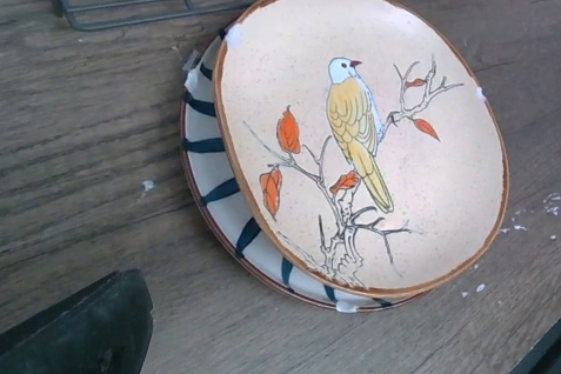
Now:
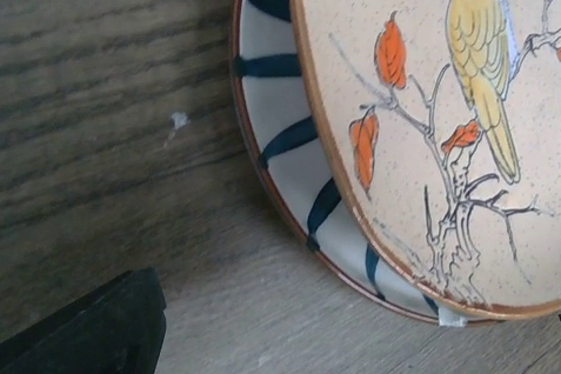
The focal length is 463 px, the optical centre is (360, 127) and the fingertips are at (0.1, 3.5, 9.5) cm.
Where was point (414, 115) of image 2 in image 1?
[307, 169]
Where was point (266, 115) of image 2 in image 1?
[206, 176]
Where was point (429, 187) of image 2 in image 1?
[322, 216]
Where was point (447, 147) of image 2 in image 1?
[334, 189]
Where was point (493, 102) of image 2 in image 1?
[366, 158]
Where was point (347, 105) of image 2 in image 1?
[257, 163]
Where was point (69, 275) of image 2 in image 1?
[75, 287]
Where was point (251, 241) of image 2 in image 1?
[199, 263]
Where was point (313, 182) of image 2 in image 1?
[240, 218]
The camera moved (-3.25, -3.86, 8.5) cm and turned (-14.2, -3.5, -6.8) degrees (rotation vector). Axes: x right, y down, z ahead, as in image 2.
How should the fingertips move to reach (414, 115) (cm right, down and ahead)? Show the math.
Same point in image 1: (307, 169)
Lens distortion: small
Corrected for the turn = (307, 169) rotated by (14.2, 3.5, 6.8) degrees = (337, 49)
Shift in x = 337 - 414 = -77 px
Pixels from centre = 337 - 360 = -23 px
Depth = (focal length * move right - pixels from centre * move ahead) / shift = (463 * (-3.25) - (-23) * 8.5) / (-77) = (-1504.75 - (-195.5)) / (-77) = -1309.25 / (-77) = 17.0 cm
Right of the camera = (x - centre x) * depth / focal length = (414 - 360) * 17.0 / 463 = 2.0 cm
Down from the camera = (y - centre y) * depth / focal length = (115 - 127) * 17.0 / 463 = -0.4 cm
From the fingertips = (right, down, depth) - fingertips = (2.0, -0.4, 17.0) - (0.1, 3.5, 9.5) = (1.9, -3.9, 7.5) cm
Is that point where the fingertips would close? no
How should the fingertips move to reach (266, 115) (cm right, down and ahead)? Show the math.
Same point in image 1: (206, 176)
Lens distortion: small
Corrected for the turn = (206, 176) rotated by (14.2, 3.5, 6.8) degrees = (238, 44)
Shift in y = 44 - 115 = -71 px
Pixels from centre = 44 - 127 = -83 px
Depth = (focal length * move down - pixels from centre * move ahead) / shift = (463 * (-3.86) - (-83) * 8.5) / (-71) = (-1787.18 - (-705.5)) / (-71) = -1081.68 / (-71) = 15.2 cm
Right of the camera = (x - centre x) * depth / focal length = (266 - 360) * 15.2 / 463 = -3.1 cm
Down from the camera = (y - centre y) * depth / focal length = (115 - 127) * 15.2 / 463 = -0.4 cm
From the fingertips = (right, down, depth) - fingertips = (-3.1, -0.4, 15.2) - (0.1, 3.5, 9.5) = (-3.2, -3.9, 5.7) cm
Is that point where the fingertips would close? no
